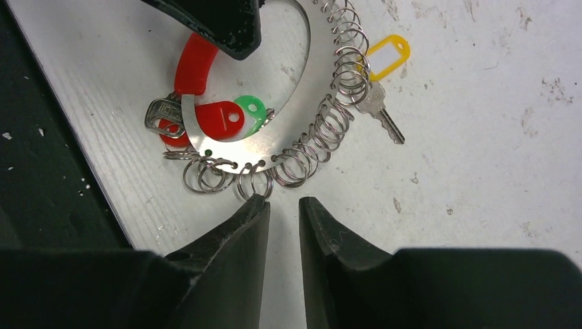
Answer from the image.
Operator: Reading the photo as a north-up map, which of the yellow-tagged key at [388, 54] or the silver key at [373, 106] would you reach first when walking in from its northern edge?
Robot: The yellow-tagged key.
Operator: A caption banner slides in from one edge of the photo. From which edge, top or bottom, must it come to cover the yellow-tagged key at [388, 54] before the silver key at [373, 106]?
Robot: Top.
Operator: Suppose the red-tagged key at [219, 116] and the yellow-tagged key at [388, 54] swapped spots. In the image, which side of the yellow-tagged key at [388, 54] would the red-tagged key at [219, 116] then be on: right or left?
Robot: Right.
Operator: Suppose I flip the picture like a mirror. Where does the silver key at [373, 106] land relative to the red-tagged key at [219, 116]: left or right?
Robot: Left.
Operator: Moving a pointer leftward across the image, is the green tag at [249, 103] reached after the yellow-tagged key at [388, 54]?
Robot: Yes.
